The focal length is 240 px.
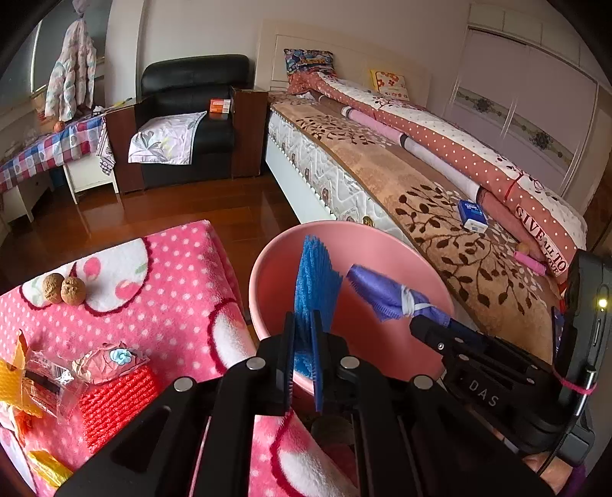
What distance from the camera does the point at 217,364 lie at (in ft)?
0.58

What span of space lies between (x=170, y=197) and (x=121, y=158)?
403 mm

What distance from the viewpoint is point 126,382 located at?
13.0cm

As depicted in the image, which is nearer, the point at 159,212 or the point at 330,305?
the point at 330,305

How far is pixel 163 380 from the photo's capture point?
159 millimetres

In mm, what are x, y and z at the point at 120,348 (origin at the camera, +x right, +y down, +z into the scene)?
(-148, 71, 137)

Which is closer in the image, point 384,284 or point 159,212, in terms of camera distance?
point 384,284

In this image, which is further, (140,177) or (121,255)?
(140,177)

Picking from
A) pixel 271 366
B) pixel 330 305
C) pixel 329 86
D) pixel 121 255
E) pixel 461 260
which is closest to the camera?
pixel 271 366

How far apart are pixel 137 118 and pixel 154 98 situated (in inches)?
14.43

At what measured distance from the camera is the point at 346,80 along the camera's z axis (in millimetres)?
1346

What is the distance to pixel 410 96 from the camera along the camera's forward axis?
68.85 inches

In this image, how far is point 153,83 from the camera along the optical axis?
102.5 cm

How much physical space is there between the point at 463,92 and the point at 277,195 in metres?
2.69

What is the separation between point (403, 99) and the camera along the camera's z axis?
158.9 cm

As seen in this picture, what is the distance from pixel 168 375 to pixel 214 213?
104.3 centimetres

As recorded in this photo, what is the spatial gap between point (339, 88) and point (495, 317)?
1.19m

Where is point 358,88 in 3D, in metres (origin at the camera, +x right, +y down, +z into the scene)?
(0.381, -1.191, 1.291)

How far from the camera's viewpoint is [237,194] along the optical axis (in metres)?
1.23

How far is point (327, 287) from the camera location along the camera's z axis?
0.14 m

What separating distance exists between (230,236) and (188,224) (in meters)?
0.76

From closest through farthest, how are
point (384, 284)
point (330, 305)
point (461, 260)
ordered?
point (330, 305) < point (384, 284) < point (461, 260)

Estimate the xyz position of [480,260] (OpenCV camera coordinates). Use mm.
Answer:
(310, 3, 331)
